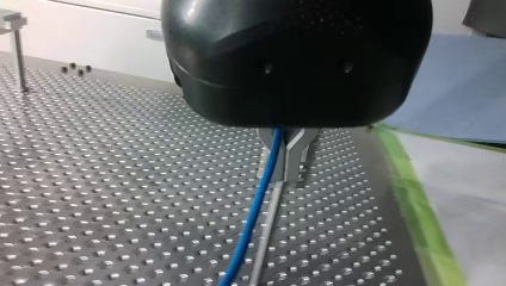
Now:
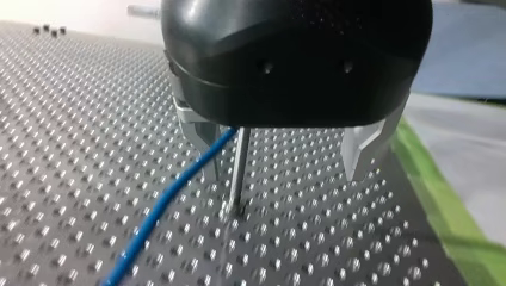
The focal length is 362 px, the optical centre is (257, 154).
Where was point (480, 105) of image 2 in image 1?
[481, 149]
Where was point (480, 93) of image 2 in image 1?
[481, 137]
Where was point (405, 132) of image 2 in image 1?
[411, 190]
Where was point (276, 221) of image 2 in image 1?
out of view
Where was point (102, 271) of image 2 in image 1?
out of view
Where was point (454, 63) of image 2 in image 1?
[460, 104]
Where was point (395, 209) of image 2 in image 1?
out of view
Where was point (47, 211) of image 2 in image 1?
out of view
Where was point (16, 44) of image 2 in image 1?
[46, 88]
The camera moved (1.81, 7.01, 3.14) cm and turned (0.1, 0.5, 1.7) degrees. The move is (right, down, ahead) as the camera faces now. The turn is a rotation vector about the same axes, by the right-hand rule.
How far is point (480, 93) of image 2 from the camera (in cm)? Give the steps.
Same point in image 1: (481, 137)
Lens distortion: small
With the camera's turn undone = (481, 137) rotated by (-0.1, -0.5, -1.7) degrees = (476, 131)
Shift in y = 131 - 93 = 38 px
Pixels from centre = 131 - 154 = -23 px
Depth = (focal length · move down - pixels from centre · move ahead) / shift = (362 · 7.01 - (-23) · 3.14) / 38 = (2537.62 - (-72.22)) / 38 = 2609.84 / 38 = 68.7 cm
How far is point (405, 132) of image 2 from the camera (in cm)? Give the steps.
Same point in image 1: (411, 190)
Lens distortion: small
With the camera's turn undone = (411, 190) rotated by (-0.1, -0.5, -1.7) degrees = (408, 186)
Shift in y = 186 - 132 = 54 px
Pixels from centre = 186 - 154 = 32 px
Depth = (focal length · move down - pixels from centre · move ahead) / shift = (362 · 7.01 - 32 · 3.14) / 54 = (2537.62 - 100.48) / 54 = 2437.14 / 54 = 45.1 cm
